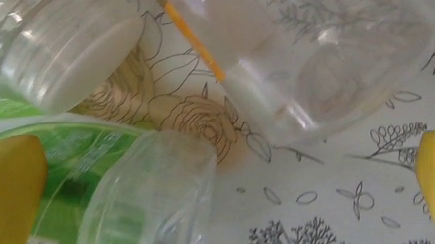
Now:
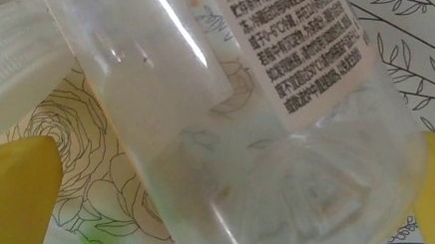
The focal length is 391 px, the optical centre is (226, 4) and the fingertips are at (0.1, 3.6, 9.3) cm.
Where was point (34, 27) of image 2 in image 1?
[104, 0]
